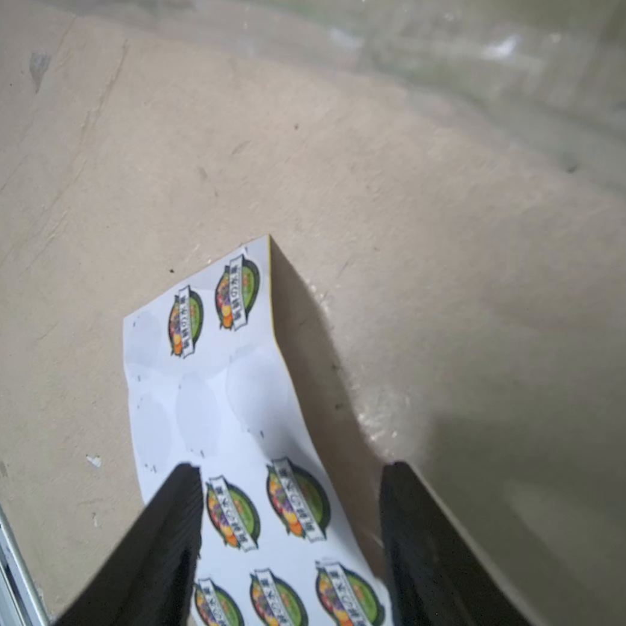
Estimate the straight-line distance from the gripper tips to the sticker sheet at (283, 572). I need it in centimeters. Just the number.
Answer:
4.4
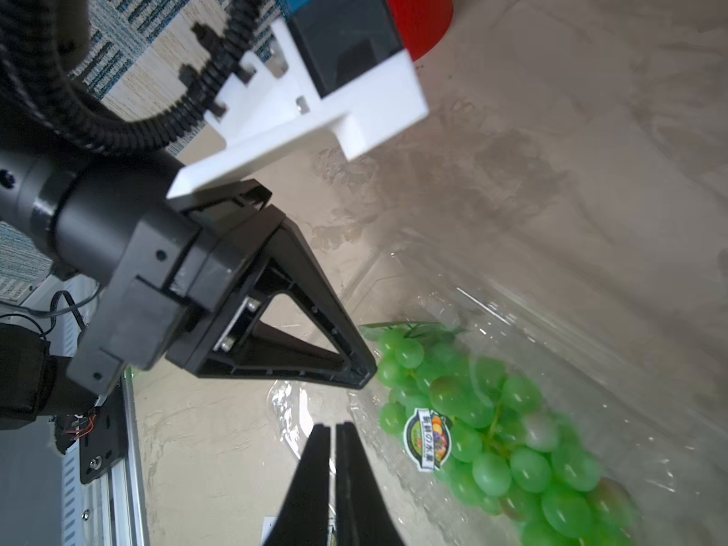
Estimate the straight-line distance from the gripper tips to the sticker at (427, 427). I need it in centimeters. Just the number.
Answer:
6.7
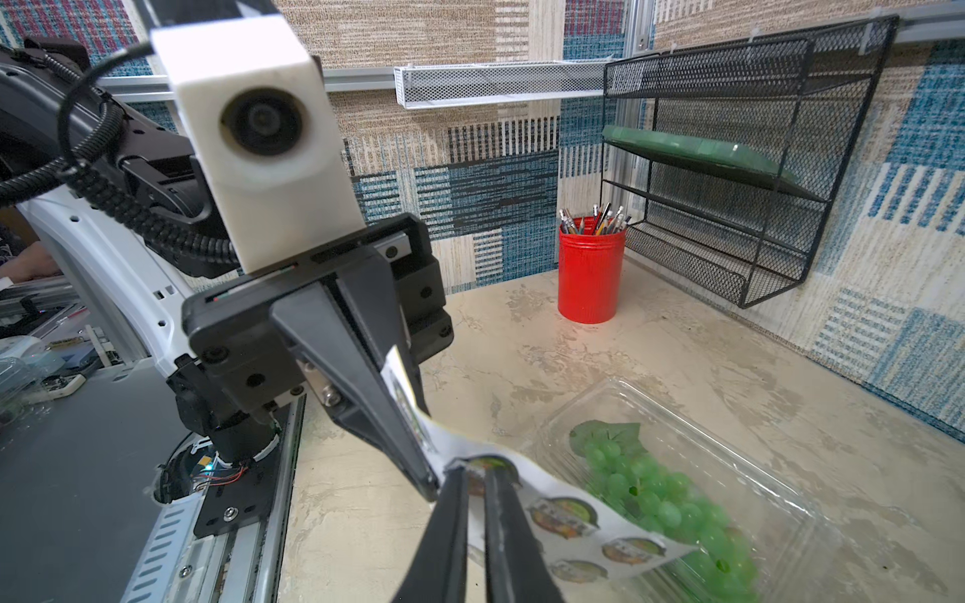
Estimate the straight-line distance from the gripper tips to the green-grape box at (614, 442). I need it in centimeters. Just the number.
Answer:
29.5
